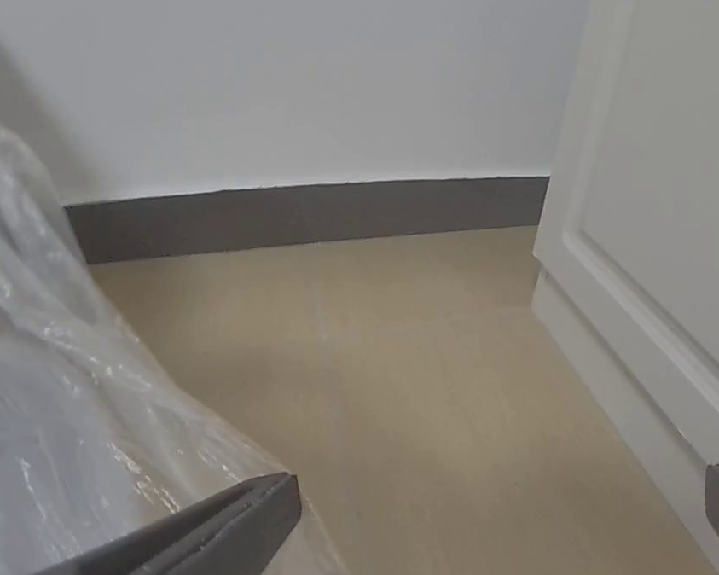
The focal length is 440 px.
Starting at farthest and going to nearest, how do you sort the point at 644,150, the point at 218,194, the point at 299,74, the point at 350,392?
the point at 218,194
the point at 299,74
the point at 350,392
the point at 644,150

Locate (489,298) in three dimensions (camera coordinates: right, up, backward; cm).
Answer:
(17.0, -1.5, -56.8)

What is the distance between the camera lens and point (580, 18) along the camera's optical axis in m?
0.514

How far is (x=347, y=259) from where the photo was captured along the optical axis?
2.123ft

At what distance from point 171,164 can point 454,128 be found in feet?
1.292

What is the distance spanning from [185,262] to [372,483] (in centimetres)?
42.3

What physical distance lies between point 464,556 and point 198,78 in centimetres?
57.8

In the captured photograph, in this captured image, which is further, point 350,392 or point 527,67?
point 527,67

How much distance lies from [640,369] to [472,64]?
0.455 metres

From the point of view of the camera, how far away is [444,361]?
0.483 m

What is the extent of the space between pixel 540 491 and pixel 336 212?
1.514 feet

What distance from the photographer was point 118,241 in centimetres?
62.2

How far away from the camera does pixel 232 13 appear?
479 millimetres

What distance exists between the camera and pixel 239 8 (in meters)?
0.477

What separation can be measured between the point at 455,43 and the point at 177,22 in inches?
13.83

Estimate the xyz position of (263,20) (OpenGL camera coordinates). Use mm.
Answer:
(-130, 311, -489)

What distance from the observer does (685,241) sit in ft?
0.847

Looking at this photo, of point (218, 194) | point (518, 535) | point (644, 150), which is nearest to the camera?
point (644, 150)

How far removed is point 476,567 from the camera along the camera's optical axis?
30.2cm

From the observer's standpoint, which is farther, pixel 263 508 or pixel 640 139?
pixel 640 139

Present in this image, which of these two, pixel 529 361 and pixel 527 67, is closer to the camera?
pixel 529 361

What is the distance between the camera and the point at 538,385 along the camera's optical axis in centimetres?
44.4

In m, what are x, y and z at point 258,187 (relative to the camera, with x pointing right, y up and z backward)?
(-0.142, 0.135, -0.614)
